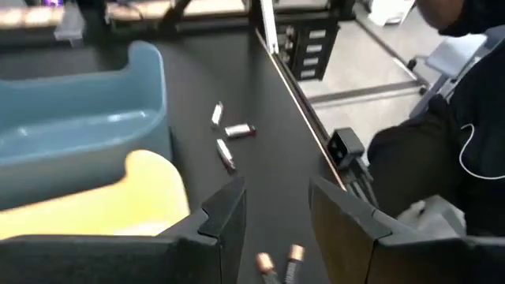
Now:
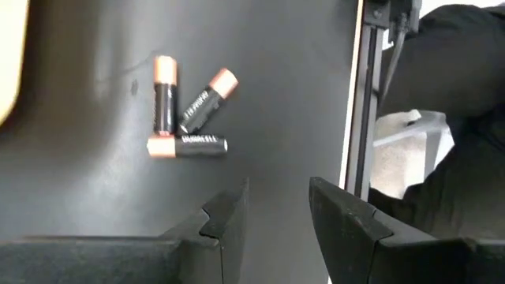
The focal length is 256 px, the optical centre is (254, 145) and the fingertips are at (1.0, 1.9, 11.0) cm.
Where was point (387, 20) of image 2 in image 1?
[355, 177]
